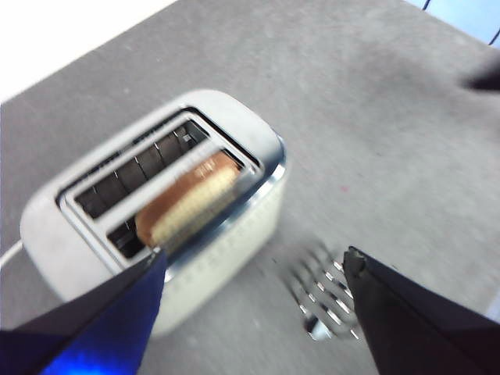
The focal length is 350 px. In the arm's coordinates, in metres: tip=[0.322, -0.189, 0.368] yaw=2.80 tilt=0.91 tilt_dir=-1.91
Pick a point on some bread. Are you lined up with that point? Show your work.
Bread: at (188, 205)
Going straight down, the gripper lands at: (260, 362)
Gap right in the image ≈ -0.059 m
Gap up in the image ≈ 0.101 m
Image right, in the arm's axes = (cos(yaw), sin(yaw)) = (cos(2.80), sin(2.80)) = (-0.942, 0.335)
Image up, in the arm's axes = (-sin(yaw), cos(yaw)) = (-0.335, -0.942)
Move = gap right × image right + gap up × image up = -0.059 × (-0.942, 0.335) + 0.101 × (-0.335, -0.942) = (0.022, -0.115) m
New position = tip + move = (0.322, -0.189) + (0.022, -0.115) = (0.344, -0.304) m
Length of the move = √(0.022² + (-0.115)²) = 0.117 m
Lined up (within 0.02 m)? 0.117 ≥ 0.02, so no
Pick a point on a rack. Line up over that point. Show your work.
Rack: at (324, 297)
Going straight down, the gripper lands at: (260, 362)
Gap right in the image ≈ 0.086 m
Gap up in the image ≈ 0.077 m
Image right, in the arm's axes = (cos(yaw), sin(yaw)) = (cos(2.80), sin(2.80)) = (-0.942, 0.335)
Image up, in the arm's axes = (-sin(yaw), cos(yaw)) = (-0.335, -0.942)
Move = gap right × image right + gap up × image up = 0.086 × (-0.942, 0.335) + 0.077 × (-0.335, -0.942) = (-0.107, -0.044) m
New position = tip + move = (0.322, -0.189) + (-0.107, -0.044) = (0.215, -0.233) m
Length of the move = √((-0.107)² + (-0.044)²) = 0.116 m
Lined up to begin with (within 0.02 m)? 0.116 ≥ 0.02, so no
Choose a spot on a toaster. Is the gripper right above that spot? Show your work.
Toaster: at (235, 226)
Going straight down, the gripper lands at: (260, 362)
Gap right in the image ≈ -0.021 m
Gap up in the image ≈ 0.099 m
Image right, in the arm's axes = (cos(yaw), sin(yaw)) = (cos(2.80), sin(2.80)) = (-0.942, 0.335)
Image up, in the arm's axes = (-sin(yaw), cos(yaw)) = (-0.335, -0.942)
Move = gap right × image right + gap up × image up = -0.021 × (-0.942, 0.335) + 0.099 × (-0.335, -0.942) = (-0.013, -0.100) m
New position = tip + move = (0.322, -0.189) + (-0.013, -0.100) = (0.309, -0.289) m
Length of the move = √((-0.013)² + (-0.100)²) = 0.101 m
Lined up (within 0.02 m)? 0.101 ≥ 0.02, so no
